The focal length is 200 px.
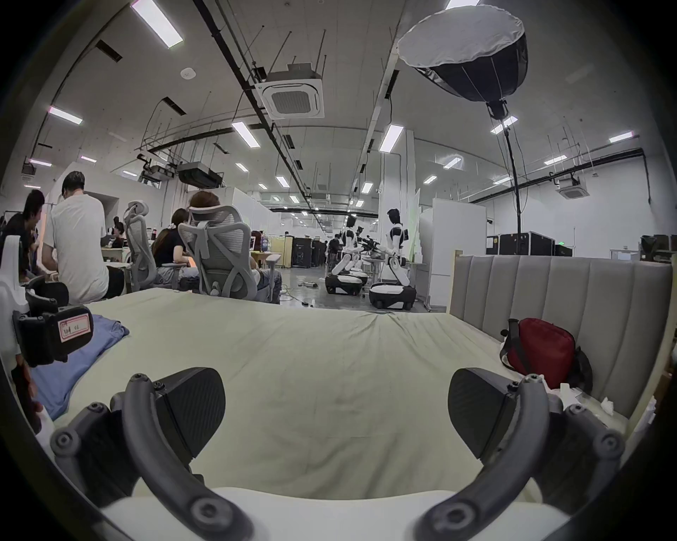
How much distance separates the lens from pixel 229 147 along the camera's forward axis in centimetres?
562.8

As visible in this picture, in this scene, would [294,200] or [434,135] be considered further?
[294,200]

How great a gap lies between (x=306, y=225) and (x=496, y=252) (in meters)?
6.17

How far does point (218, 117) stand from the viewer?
368.7 cm

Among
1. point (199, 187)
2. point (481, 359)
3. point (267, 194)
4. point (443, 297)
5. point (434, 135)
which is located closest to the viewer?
point (481, 359)

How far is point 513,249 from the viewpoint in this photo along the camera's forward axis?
2.92 meters

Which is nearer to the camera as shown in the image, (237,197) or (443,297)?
(443,297)

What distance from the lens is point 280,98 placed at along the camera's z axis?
233.2 cm

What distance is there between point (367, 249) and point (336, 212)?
4279 mm

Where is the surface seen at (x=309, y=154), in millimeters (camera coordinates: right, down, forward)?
(-1081, -4273, 6511)

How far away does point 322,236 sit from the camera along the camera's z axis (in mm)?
7290

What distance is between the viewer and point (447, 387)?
39.2 centimetres

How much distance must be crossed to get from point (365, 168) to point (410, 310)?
559.6 cm

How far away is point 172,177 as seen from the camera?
16.612 feet

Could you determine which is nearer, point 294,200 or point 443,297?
point 443,297

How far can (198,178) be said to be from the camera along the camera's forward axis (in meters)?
5.21

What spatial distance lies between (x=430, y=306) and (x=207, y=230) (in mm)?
3016

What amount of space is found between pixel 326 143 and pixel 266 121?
10.165ft

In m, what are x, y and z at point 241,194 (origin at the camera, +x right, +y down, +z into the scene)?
(-3.424, -2.684, 6.256)

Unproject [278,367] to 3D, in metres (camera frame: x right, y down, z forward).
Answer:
(-0.155, 0.250, 0.464)

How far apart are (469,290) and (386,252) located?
6.588ft

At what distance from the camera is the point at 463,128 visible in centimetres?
418.5

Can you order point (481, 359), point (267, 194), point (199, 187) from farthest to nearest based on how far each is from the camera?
point (267, 194)
point (199, 187)
point (481, 359)
